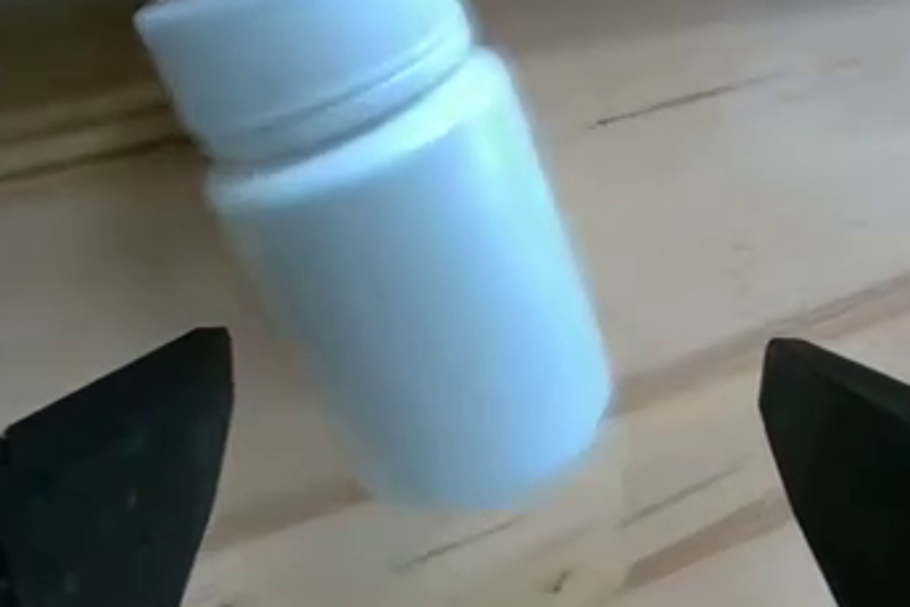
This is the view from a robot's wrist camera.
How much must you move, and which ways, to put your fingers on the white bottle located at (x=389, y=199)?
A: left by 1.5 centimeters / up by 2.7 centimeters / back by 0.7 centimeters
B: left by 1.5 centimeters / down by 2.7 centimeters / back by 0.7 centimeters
A
